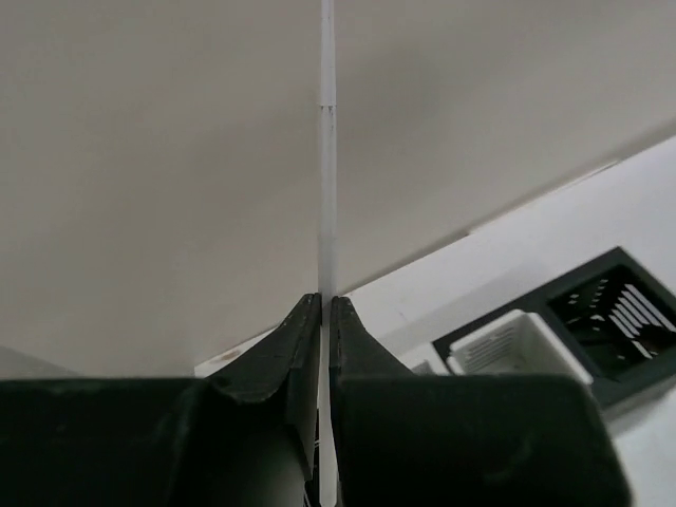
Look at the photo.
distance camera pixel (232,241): From where the picture was taken, pixel (232,241) is about 42.4 cm away.
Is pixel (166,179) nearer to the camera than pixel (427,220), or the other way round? Between pixel (166,179) and pixel (427,220), the nearer to the camera turns out to be pixel (166,179).
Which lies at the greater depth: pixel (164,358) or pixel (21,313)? In this photo, of pixel (164,358) and pixel (21,313), the more distant one is pixel (164,358).
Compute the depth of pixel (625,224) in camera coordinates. In this image, the depth of pixel (625,224) is roughly 50.5 cm.
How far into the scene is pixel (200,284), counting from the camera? The depth at pixel (200,284) is 45.4 cm.
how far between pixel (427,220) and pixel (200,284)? The actual distance between pixel (427,220) and pixel (200,284) is close to 28.0 cm.
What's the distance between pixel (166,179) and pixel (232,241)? In the real scene, pixel (166,179) and pixel (232,241) are separated by 10.0 cm, point to point.
